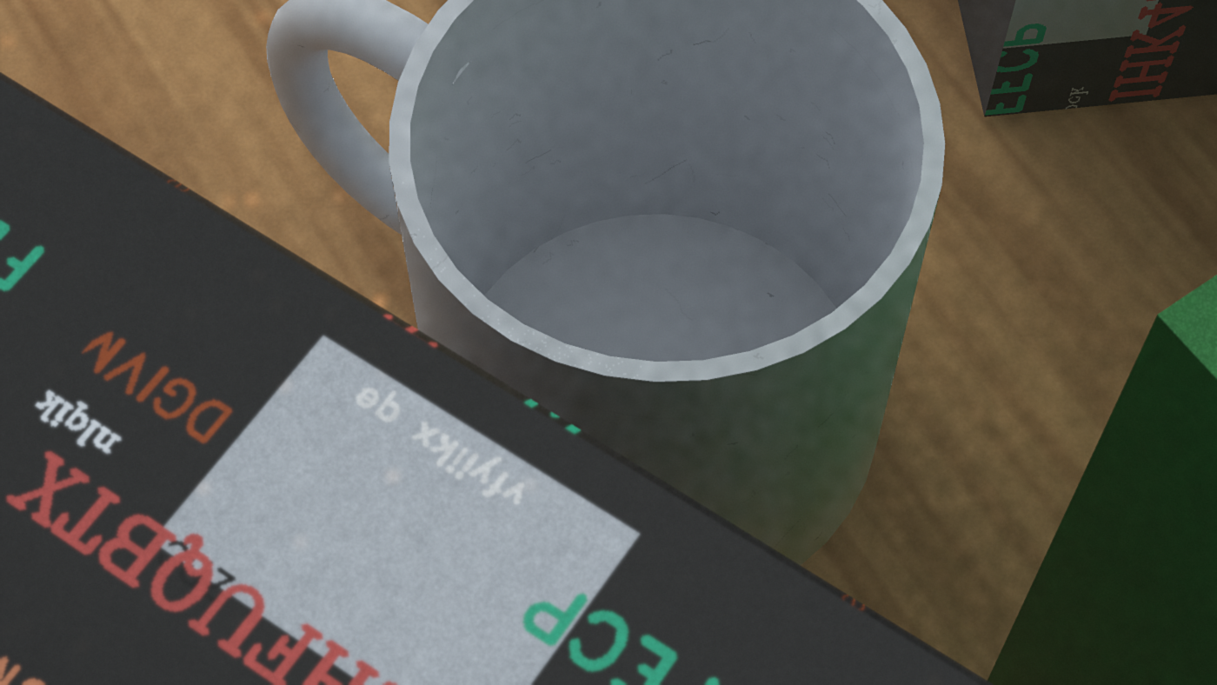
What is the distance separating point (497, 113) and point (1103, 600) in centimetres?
14.3

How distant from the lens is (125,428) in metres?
0.158

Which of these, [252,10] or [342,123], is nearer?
[342,123]

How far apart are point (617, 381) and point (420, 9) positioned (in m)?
0.157

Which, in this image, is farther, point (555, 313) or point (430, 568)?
point (555, 313)

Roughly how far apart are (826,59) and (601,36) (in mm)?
37

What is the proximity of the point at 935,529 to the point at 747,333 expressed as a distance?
48 mm

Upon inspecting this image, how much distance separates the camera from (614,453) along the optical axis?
15.7cm

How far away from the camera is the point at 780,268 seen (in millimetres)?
398

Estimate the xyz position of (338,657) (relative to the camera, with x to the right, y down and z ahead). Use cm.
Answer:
(-1.8, 2.2, 15.0)

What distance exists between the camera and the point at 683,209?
1.314 feet

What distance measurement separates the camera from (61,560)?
6.03 inches

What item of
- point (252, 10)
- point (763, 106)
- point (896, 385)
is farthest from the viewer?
point (252, 10)

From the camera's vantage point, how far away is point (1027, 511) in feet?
1.246

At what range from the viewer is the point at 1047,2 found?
0.385 metres

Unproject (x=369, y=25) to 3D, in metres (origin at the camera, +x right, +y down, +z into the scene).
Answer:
(-0.036, -0.048, 0.333)

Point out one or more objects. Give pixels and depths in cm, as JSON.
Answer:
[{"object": "mug", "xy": [654, 219], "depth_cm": 40.2}]

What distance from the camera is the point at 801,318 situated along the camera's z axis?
39.3 cm
